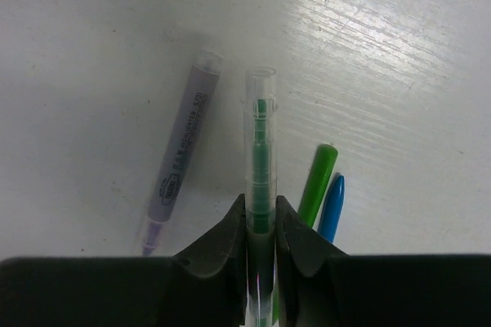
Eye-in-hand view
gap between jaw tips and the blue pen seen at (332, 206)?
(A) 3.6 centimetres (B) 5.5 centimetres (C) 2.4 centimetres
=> A
